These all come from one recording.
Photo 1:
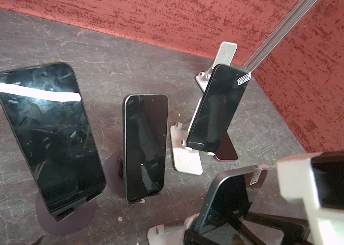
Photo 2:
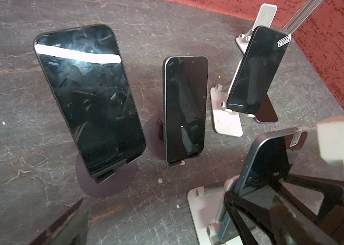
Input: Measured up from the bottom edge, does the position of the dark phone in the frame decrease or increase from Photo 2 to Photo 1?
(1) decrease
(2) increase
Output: 1
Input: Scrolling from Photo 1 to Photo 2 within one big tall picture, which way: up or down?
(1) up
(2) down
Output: 2
